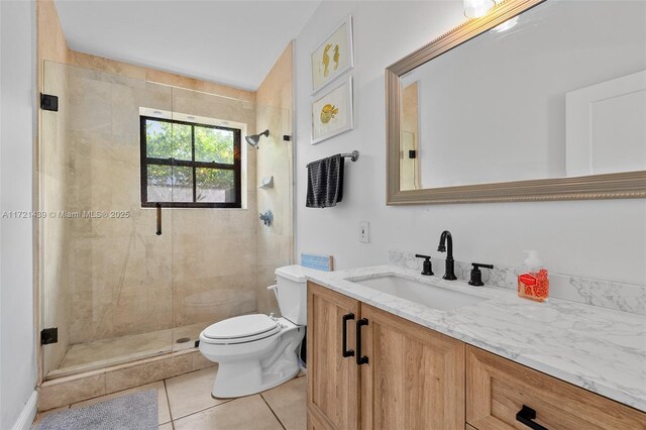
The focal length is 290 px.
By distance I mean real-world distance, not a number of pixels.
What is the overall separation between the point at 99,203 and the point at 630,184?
10.1 feet

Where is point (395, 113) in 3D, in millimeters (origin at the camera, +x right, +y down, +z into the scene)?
(361, -507, 1469)

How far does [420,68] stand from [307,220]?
1.32m

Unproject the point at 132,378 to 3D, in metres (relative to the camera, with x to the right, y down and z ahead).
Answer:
(-1.26, 1.08, 1.95)

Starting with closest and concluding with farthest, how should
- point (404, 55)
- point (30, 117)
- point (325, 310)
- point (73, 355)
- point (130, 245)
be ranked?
1. point (325, 310)
2. point (404, 55)
3. point (30, 117)
4. point (73, 355)
5. point (130, 245)

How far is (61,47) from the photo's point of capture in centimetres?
221

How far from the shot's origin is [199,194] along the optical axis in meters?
2.71

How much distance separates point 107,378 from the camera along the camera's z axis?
1881 millimetres

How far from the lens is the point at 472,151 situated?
45.8 inches

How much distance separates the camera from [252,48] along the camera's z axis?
8.30 ft

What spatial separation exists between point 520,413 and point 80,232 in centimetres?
288

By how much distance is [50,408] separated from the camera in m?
1.72

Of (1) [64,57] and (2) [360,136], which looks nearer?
(2) [360,136]

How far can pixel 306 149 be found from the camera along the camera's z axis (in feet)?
7.59

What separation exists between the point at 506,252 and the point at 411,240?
1.39ft

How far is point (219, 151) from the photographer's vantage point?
111 inches

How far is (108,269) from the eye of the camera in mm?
2432

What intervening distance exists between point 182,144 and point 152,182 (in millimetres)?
413

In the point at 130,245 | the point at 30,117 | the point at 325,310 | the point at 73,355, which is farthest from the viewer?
the point at 130,245

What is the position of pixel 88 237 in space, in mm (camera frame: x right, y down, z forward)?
(-1871, 181, 2344)

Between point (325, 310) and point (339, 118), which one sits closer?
point (325, 310)

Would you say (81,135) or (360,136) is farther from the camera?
(81,135)

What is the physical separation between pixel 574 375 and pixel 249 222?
2725mm
